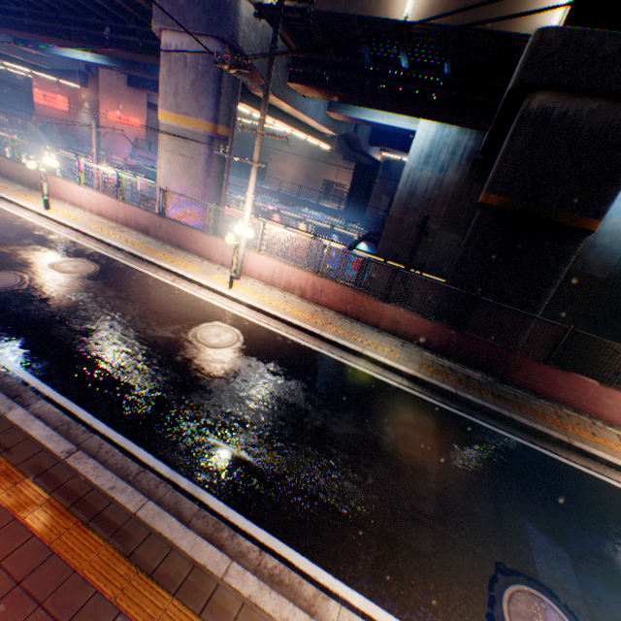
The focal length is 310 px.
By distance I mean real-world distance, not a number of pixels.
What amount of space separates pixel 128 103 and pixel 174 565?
5073 centimetres

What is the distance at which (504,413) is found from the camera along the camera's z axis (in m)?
8.11

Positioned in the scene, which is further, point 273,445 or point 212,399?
point 212,399

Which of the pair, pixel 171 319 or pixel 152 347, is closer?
pixel 152 347

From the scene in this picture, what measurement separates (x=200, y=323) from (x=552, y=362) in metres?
10.2

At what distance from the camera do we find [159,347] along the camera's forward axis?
293 inches

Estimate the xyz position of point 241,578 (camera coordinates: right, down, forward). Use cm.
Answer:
(-82, 316, 365)

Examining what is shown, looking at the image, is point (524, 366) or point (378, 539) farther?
point (524, 366)

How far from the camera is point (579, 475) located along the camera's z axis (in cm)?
700

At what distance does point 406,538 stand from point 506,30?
518 inches

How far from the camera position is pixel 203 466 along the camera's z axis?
16.5ft

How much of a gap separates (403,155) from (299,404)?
112 ft

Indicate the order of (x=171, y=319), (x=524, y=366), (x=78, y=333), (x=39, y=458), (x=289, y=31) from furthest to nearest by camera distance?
(x=289, y=31)
(x=524, y=366)
(x=171, y=319)
(x=78, y=333)
(x=39, y=458)

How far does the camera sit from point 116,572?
343cm

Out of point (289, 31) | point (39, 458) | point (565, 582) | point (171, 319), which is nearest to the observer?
point (39, 458)

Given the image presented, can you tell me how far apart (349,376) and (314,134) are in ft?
67.1

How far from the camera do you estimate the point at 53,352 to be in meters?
6.46

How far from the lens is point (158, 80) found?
25.5m

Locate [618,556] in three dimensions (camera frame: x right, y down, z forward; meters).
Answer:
(5.35, 4.27, 5.39)

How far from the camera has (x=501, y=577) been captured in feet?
15.1

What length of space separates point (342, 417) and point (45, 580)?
500cm

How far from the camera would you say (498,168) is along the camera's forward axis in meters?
9.60

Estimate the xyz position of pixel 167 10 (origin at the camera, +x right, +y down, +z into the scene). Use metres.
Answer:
(-5.57, -11.69, 12.09)
